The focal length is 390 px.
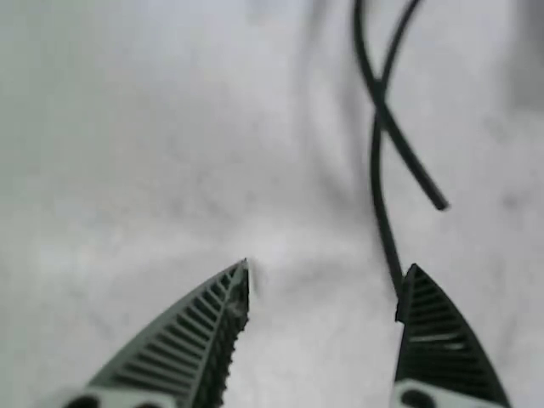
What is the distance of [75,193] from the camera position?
0.13 m

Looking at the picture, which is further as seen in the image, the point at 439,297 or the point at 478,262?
the point at 478,262

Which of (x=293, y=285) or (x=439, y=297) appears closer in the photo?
(x=439, y=297)

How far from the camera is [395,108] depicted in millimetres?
127

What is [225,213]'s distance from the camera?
131 millimetres

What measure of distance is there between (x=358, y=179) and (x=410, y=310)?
49 mm

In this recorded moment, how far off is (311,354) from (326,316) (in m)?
0.02

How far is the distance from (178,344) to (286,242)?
0.189 ft

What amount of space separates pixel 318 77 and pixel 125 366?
96 mm

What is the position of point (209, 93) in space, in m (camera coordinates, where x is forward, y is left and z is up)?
(0.121, 0.017, 0.034)

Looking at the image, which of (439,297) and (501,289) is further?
(501,289)

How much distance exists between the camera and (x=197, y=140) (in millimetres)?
124

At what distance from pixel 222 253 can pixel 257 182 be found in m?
0.03

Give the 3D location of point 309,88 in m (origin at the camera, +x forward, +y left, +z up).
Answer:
(0.123, -0.014, 0.036)

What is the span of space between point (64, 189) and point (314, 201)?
83 millimetres

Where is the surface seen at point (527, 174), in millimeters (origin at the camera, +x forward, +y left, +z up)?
(137, -93, 9)

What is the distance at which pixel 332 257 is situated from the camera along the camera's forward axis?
0.14 meters

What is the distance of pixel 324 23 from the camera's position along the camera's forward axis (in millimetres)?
117

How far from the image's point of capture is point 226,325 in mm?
102

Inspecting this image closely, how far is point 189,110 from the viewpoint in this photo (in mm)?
122

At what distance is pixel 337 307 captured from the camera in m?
0.14
